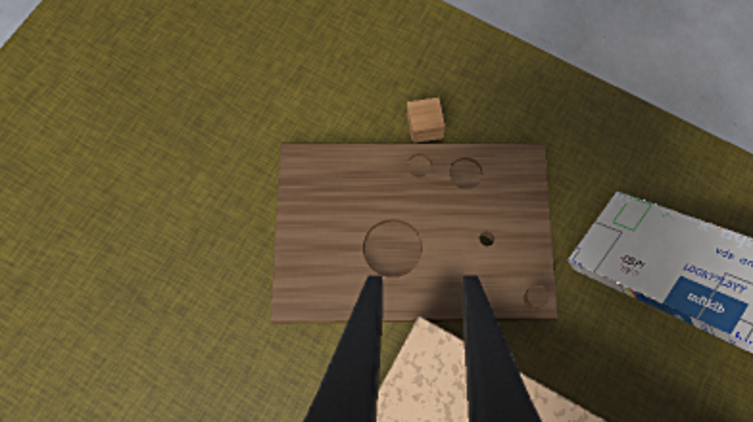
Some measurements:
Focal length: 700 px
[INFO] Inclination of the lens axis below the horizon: 75 degrees
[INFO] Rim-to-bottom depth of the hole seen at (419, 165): 0.005 meters
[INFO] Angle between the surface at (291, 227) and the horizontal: 0 degrees
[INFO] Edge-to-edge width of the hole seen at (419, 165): 0.017 meters
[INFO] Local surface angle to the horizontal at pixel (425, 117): 1 degree
